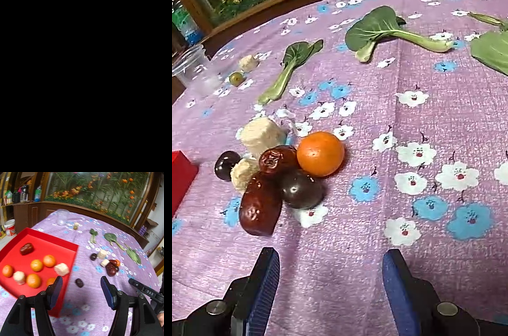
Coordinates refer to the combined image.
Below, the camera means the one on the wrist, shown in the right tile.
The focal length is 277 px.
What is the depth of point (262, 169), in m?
0.19
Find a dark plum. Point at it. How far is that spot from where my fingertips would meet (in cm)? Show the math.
Where the fingertips would meet: pixel (331, 259), depth ≈ 12.9 cm
Dark plum: pixel (301, 190), depth ≈ 18.2 cm
Forward = object depth - fingertip depth = 18.2 - 12.9 = 5.3 cm
Right of the fingertips ≈ -2.0 cm
Down from the fingertips ≈ -3.2 cm
Distance = √(forward² + right² + down²) = √(5.3² + (-2.0)² + (-3.2)²) = 6.5 cm
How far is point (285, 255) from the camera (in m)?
0.18
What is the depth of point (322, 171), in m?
0.19
